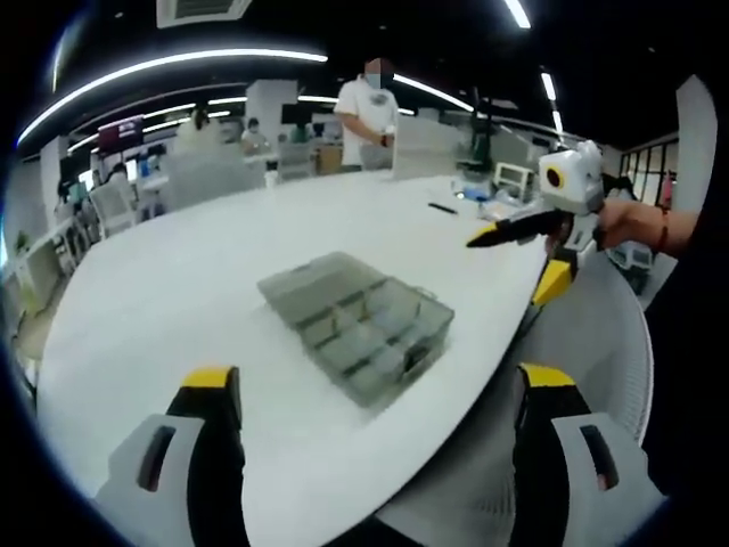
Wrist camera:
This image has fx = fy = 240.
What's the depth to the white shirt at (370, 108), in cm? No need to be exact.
It's roughly 140 centimetres from the lens.

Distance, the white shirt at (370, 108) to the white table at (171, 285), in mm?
Around 1562 millimetres.

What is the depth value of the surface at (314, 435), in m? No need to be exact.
The camera is 0.19 metres from the surface at (314, 435).

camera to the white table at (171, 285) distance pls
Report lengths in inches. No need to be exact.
I'd estimate 14 inches.

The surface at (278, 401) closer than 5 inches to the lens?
no

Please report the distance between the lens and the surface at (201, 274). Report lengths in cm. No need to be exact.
I'd estimate 41 centimetres.

